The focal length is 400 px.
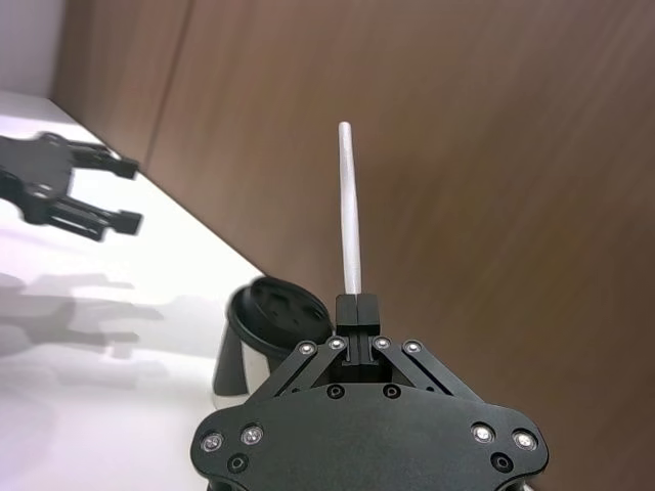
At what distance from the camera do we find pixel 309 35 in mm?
529

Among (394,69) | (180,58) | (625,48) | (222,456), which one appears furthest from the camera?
(180,58)

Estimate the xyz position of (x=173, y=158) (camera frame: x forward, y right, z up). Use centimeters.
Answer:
(74.5, -29.0, 16.1)

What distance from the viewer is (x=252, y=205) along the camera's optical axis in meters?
0.594

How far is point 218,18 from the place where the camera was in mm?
649

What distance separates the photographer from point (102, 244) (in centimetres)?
49.2

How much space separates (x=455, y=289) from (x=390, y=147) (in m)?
0.173

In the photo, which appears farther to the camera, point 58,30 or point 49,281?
point 58,30

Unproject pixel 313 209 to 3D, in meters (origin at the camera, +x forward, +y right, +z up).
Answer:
(0.519, -0.021, 0.046)

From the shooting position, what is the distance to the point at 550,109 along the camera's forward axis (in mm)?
367

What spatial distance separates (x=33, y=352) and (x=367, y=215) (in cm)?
34.5

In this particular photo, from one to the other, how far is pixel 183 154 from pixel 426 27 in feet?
1.566

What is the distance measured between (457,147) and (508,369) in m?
0.233

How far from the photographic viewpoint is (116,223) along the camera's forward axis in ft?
1.013

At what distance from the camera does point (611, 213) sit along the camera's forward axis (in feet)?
1.143

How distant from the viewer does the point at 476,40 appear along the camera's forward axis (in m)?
0.397

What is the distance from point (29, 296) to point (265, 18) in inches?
18.53

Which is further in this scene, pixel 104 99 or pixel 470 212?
pixel 104 99

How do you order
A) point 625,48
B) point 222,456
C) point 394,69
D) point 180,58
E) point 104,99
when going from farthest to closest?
point 104,99
point 180,58
point 394,69
point 625,48
point 222,456

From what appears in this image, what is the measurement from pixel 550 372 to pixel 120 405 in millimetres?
382

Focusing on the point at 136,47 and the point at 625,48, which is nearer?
the point at 625,48

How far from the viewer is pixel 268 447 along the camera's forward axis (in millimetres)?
103

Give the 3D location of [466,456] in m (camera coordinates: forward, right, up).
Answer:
(0.099, 0.034, -0.053)
